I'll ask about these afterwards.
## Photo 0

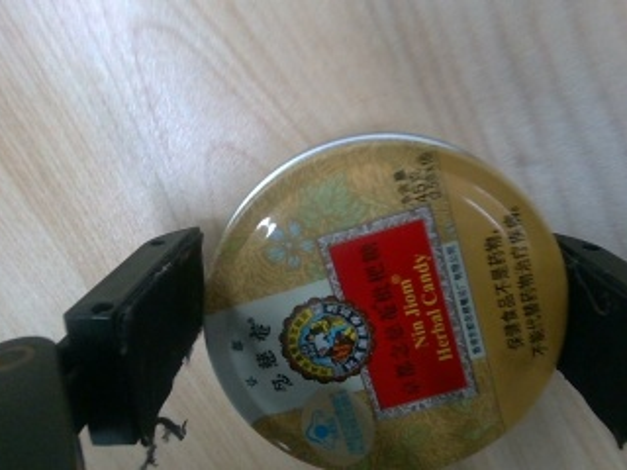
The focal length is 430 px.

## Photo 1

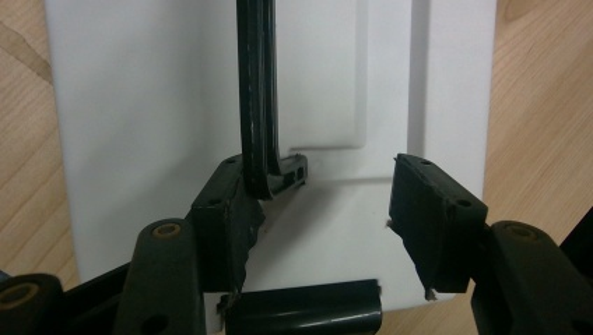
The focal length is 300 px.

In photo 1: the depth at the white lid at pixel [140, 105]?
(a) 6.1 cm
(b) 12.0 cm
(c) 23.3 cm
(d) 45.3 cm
(b) 12.0 cm
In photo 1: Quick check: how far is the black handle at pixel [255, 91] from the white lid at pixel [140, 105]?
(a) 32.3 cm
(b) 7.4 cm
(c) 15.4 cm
(b) 7.4 cm
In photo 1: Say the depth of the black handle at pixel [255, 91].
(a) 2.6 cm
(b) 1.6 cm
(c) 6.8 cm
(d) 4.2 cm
(c) 6.8 cm
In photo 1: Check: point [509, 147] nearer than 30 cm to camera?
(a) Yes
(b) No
(a) Yes
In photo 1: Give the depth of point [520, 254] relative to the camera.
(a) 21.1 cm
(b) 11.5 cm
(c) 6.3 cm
(c) 6.3 cm
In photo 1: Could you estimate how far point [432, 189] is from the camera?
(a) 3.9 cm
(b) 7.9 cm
(b) 7.9 cm
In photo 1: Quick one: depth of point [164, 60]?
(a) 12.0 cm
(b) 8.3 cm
(a) 12.0 cm
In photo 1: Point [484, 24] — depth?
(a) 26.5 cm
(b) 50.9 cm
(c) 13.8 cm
(c) 13.8 cm
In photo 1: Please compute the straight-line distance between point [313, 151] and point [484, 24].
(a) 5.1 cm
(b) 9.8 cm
(b) 9.8 cm
